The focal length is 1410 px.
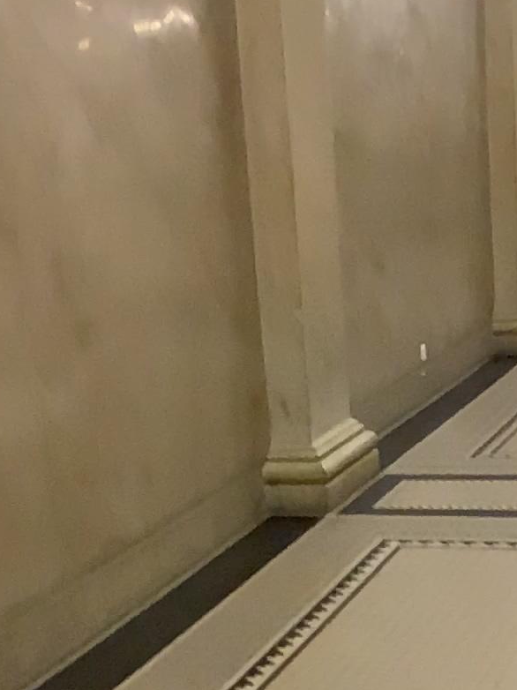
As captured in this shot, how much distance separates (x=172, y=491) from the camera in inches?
190

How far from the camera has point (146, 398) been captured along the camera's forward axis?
465 cm

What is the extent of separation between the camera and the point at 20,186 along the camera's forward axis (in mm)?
3947

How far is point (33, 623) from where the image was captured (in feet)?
12.9

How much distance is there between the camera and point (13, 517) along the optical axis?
386 centimetres

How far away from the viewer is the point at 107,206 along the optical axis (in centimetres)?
443
